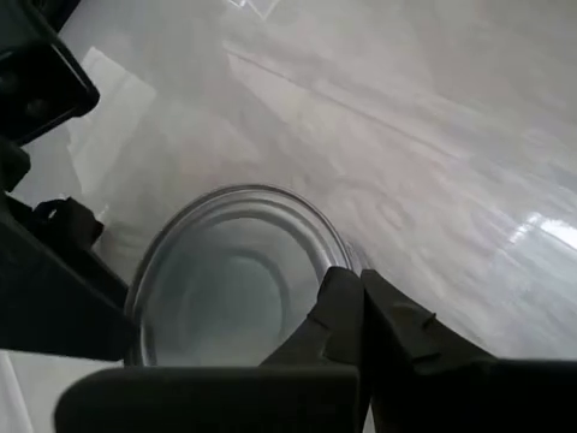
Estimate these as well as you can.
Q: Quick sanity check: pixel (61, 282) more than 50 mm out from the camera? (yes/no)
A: Yes.
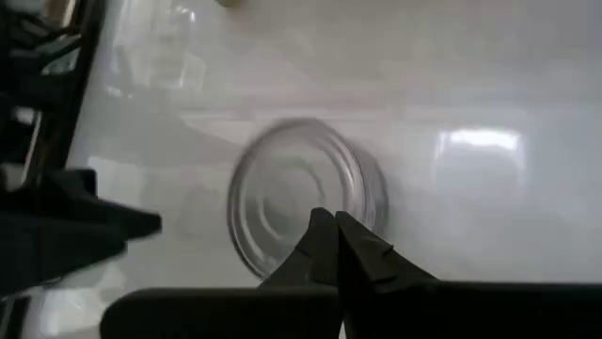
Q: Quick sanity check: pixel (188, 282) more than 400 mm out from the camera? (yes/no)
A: No.
